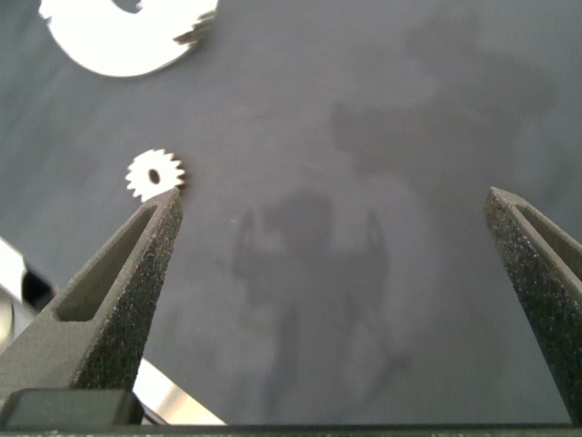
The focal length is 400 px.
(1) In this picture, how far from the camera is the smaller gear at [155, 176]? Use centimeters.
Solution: Close to 32.5 cm.
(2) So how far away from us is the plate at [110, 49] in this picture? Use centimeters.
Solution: Depth: 33.4 cm.
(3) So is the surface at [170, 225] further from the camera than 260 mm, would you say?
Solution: Nope
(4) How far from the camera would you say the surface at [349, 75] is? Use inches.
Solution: It's about 13.0 in away.
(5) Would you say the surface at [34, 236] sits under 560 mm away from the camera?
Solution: Yep
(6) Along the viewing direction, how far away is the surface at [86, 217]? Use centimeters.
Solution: Estimated at 35.3 cm.
